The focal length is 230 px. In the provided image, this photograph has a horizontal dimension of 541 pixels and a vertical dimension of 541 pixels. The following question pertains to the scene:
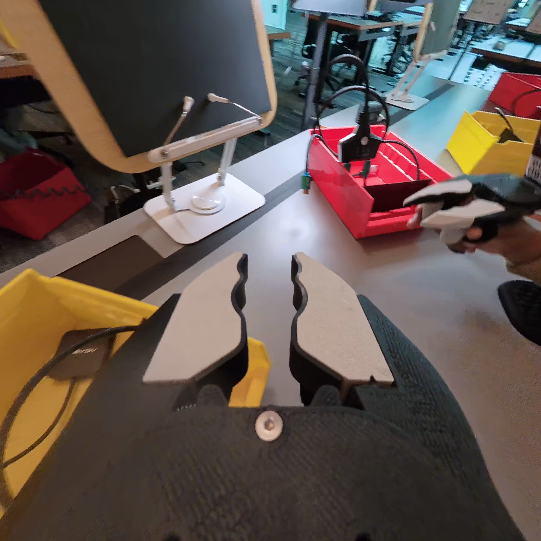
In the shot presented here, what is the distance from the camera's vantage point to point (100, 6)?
0.243m

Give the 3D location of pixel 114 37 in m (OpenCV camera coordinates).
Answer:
(-0.176, -0.264, 0.257)

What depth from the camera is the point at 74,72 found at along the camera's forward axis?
24.4 centimetres

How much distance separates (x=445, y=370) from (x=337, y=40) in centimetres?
432.4

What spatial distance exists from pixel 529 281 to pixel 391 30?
3962 millimetres

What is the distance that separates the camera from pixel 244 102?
0.390 meters

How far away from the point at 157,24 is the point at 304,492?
442 millimetres

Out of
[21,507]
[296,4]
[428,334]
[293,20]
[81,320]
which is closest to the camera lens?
[21,507]

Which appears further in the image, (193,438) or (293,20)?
(293,20)

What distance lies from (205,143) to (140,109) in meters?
0.089

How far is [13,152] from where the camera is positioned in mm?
1385

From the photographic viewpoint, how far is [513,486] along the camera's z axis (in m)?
0.253

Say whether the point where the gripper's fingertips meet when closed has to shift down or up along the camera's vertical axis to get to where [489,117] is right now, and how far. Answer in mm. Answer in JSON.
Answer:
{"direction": "up", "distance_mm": 448}

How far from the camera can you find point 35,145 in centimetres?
152.3

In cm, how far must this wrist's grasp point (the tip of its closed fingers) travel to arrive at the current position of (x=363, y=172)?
44.3

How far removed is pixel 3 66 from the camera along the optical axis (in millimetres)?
872

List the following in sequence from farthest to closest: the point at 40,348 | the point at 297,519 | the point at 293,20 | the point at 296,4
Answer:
the point at 293,20, the point at 296,4, the point at 40,348, the point at 297,519

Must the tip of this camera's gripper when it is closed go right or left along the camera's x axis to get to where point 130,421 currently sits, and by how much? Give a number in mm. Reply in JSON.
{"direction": "left", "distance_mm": 33}

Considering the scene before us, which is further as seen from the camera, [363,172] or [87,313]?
[363,172]

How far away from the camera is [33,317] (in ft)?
0.881

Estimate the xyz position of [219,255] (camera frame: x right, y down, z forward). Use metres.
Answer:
(-0.095, -0.028, 0.423)

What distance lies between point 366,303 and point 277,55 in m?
5.954

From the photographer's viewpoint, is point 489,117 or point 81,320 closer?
point 81,320

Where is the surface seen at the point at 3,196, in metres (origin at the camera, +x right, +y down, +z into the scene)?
(-1.309, -0.362, 1.112)

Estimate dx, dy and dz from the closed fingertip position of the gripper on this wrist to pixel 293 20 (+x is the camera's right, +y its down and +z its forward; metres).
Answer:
(0.501, -5.370, 4.744)

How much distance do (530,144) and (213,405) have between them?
0.870m

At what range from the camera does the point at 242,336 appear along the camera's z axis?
7.5cm
